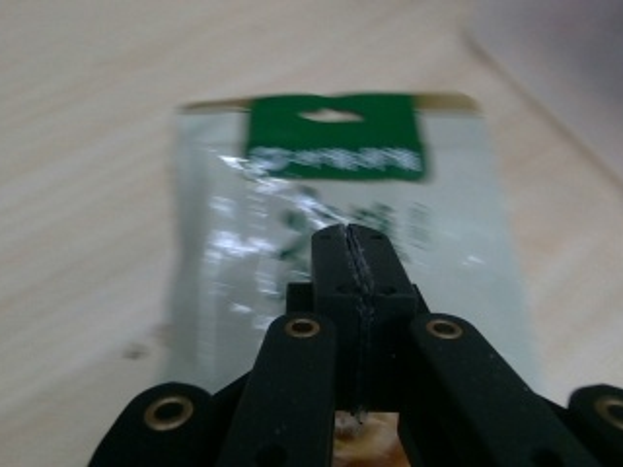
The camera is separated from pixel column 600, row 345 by 6 inches.
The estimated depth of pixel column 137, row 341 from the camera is 6 inches.
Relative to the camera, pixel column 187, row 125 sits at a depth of 7 inches.
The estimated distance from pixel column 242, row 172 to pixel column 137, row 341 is 3 inches.
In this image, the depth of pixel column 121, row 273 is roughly 6 inches.
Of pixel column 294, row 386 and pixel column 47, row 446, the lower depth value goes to pixel column 294, row 386.
